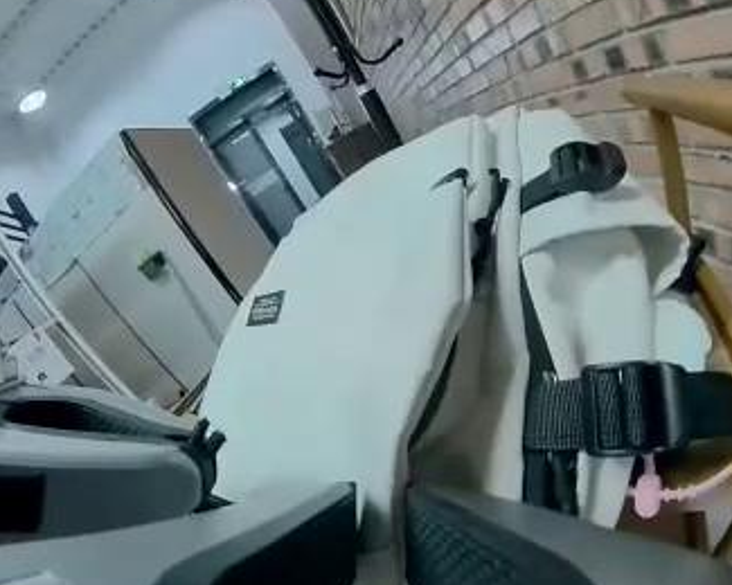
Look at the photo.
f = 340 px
How far is it from the spot at (224, 246) over to the spot at (501, 151) (cm)? Answer in JSON.
Answer:
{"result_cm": 251.2}
How far does the spot at (381, 59) sit from the black strap buckle @ (638, 410) (cm)? Answer in JSON.
Answer:
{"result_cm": 96.0}
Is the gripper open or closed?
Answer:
Slightly open
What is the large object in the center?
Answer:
A white backpack
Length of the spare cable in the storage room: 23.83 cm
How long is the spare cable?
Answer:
23.83 cm
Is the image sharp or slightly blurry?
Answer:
Slightly blurry
